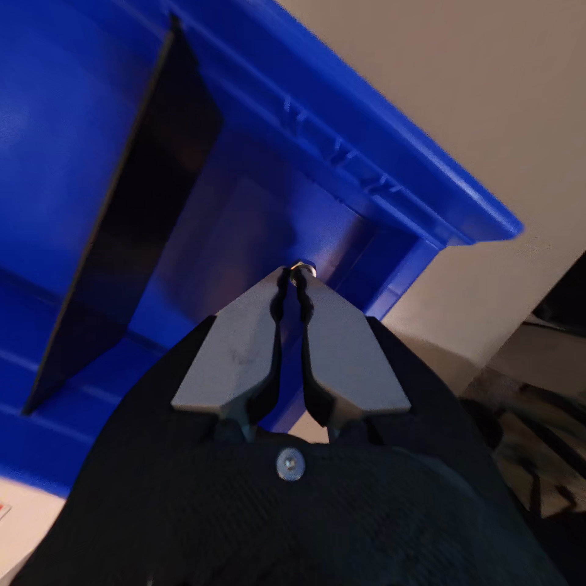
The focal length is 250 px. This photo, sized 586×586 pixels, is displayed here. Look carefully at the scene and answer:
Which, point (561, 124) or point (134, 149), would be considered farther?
point (561, 124)

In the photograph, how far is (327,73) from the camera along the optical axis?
68mm

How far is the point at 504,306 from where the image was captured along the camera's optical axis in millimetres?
210

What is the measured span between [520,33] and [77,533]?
0.282 meters

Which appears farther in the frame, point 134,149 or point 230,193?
point 230,193

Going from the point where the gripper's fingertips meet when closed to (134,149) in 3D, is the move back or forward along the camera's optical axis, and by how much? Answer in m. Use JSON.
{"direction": "back", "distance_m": 0.057}

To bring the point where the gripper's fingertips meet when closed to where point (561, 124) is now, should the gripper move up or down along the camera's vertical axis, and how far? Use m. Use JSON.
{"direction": "up", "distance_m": 0.098}

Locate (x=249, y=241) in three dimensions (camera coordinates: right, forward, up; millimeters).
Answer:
(-32, 182, 38)

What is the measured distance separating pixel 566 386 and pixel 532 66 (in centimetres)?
47.9

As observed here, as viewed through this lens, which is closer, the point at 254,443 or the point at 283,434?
the point at 254,443

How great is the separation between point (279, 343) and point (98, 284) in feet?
0.354

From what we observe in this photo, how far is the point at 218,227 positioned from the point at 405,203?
124 mm

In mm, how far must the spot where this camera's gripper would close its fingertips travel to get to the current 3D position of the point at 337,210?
60

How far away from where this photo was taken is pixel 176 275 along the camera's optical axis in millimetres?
187

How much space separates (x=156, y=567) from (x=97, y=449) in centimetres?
3.0

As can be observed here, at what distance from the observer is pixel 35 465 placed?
0.403 ft

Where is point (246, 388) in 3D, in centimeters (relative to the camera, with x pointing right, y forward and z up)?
(-1.3, 6.8, -2.7)

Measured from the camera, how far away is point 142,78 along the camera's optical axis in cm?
14.6

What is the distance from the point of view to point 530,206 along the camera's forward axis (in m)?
0.182

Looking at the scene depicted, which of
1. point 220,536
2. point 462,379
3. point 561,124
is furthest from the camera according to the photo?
point 462,379

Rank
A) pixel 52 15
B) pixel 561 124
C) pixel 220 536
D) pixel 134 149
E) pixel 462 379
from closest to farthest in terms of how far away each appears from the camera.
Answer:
1. pixel 220 536
2. pixel 134 149
3. pixel 52 15
4. pixel 561 124
5. pixel 462 379

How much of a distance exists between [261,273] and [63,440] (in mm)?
151

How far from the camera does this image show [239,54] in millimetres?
82

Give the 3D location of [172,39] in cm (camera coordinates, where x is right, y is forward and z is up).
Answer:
(-4.1, 8.3, 8.6)

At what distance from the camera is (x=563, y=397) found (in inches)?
47.64

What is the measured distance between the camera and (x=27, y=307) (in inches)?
6.98

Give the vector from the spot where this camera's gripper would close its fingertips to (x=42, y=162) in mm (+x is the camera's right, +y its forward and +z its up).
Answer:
(-161, 6, 69)
